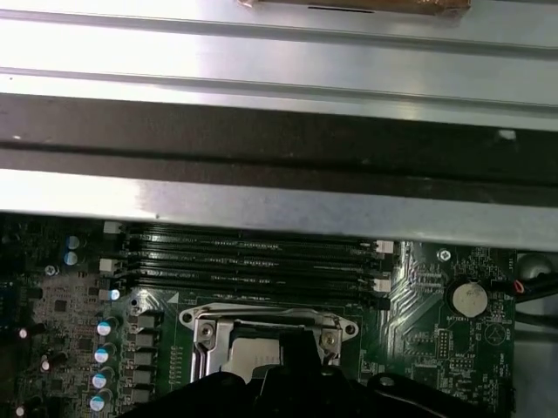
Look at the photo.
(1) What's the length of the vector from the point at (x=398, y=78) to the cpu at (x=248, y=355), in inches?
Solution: ~7.9 in
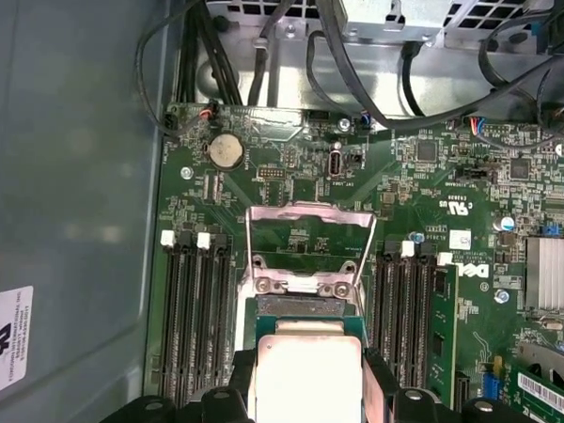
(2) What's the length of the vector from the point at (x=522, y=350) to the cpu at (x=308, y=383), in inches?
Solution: ~5.0 in
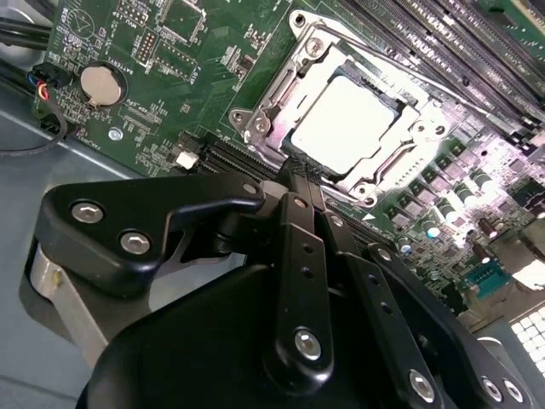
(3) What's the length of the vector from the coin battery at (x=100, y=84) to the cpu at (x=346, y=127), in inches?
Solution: ~4.9 in
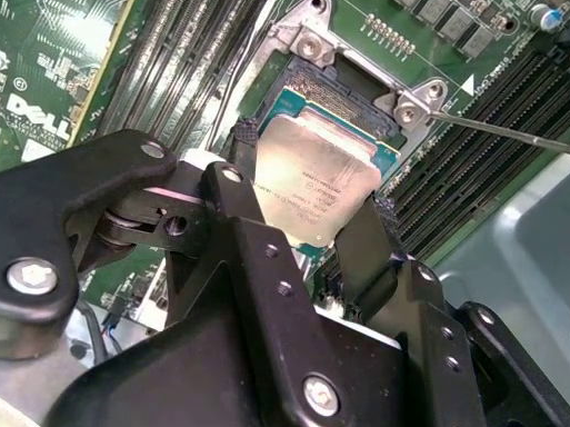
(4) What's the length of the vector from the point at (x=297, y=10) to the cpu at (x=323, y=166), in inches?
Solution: ~2.3 in
